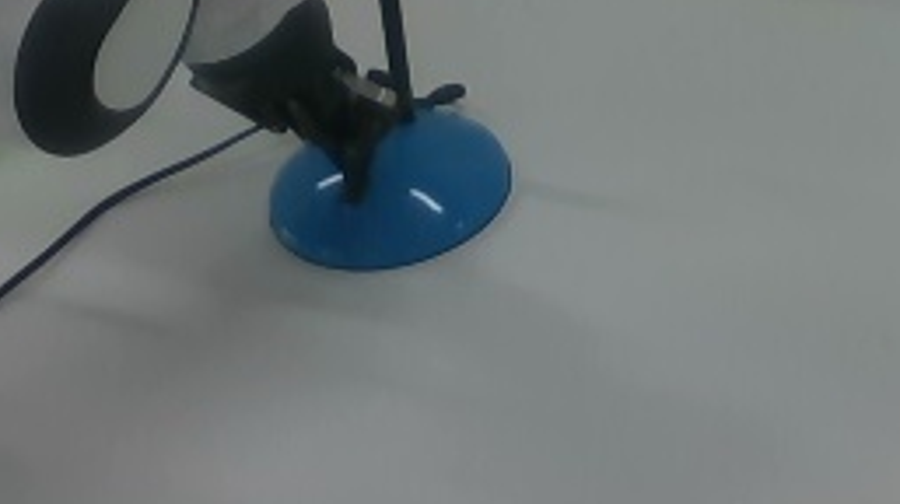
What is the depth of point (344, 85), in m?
1.078
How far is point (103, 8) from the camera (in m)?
0.877
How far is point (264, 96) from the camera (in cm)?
104.9
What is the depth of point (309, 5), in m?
1.043
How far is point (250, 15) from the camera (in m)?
0.993
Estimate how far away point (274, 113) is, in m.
1.112
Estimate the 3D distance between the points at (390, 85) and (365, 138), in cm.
3.8
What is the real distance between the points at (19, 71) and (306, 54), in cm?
20.5
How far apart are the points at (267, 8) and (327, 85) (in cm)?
8.1
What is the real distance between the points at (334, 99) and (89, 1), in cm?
22.5
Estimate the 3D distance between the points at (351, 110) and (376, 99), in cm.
5.9
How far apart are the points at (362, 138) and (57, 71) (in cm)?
26.5
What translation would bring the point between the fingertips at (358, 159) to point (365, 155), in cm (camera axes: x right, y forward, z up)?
0.6, -2.4, 0.3
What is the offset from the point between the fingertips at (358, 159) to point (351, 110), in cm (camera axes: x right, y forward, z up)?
0.0, -4.5, 2.8
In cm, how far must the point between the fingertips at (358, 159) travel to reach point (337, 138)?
5.7
